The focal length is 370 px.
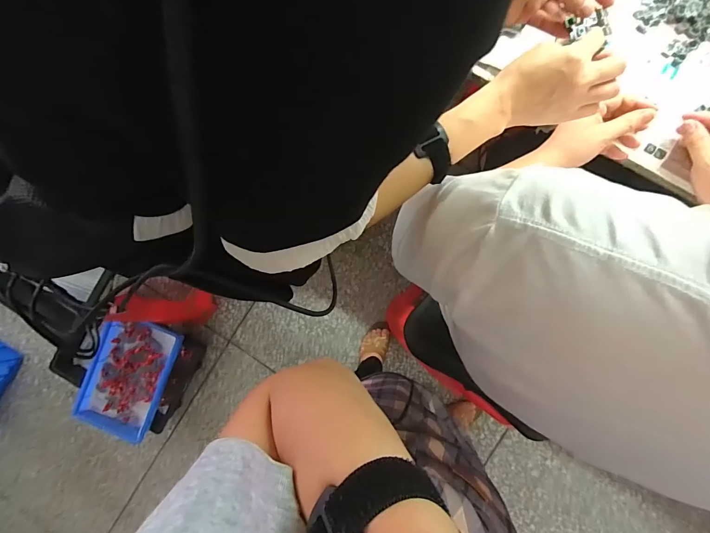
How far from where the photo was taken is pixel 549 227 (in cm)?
24.4

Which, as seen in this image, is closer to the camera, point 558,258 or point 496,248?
point 558,258

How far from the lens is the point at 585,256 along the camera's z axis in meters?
0.231

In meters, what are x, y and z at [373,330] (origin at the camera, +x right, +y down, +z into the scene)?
(0.061, 0.207, 1.192)

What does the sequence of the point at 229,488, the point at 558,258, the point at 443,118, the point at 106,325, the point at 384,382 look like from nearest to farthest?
the point at 229,488, the point at 558,258, the point at 443,118, the point at 384,382, the point at 106,325

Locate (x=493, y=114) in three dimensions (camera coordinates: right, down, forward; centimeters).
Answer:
(13.6, -14.8, 35.9)

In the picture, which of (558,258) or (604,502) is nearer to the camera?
(558,258)

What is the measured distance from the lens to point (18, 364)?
1.283 meters

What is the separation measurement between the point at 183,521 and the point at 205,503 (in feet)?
0.037

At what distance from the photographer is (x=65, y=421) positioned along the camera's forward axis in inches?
50.66

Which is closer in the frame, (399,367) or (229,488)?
(229,488)

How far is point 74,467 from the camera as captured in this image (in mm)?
1271

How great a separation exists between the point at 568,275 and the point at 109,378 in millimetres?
1356

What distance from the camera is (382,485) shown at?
0.146 metres

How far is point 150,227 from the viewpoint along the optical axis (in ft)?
0.908

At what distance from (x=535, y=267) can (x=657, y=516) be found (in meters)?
1.390

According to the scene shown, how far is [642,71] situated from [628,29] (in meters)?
0.062

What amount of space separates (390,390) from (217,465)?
0.435 meters

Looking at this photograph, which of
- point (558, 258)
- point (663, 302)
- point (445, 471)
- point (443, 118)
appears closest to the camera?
point (663, 302)

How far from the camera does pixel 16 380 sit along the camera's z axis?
1279 millimetres

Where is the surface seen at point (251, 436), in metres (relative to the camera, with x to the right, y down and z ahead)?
(-0.059, 0.097, 0.208)

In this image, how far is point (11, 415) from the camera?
1.273 metres

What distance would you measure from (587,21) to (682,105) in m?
0.237
